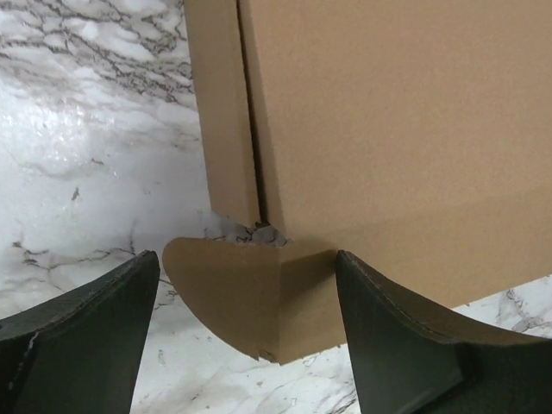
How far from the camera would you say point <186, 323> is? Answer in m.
Looks like 0.217 m.
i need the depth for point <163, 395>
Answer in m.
0.217 m or so.
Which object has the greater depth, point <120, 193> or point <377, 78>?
The farther one is point <120, 193>.
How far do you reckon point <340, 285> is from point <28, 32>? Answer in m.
Around 0.177 m, point to point.
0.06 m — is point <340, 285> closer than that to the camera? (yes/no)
No
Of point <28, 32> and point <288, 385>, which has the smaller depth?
Point <28, 32> is nearer the lens.
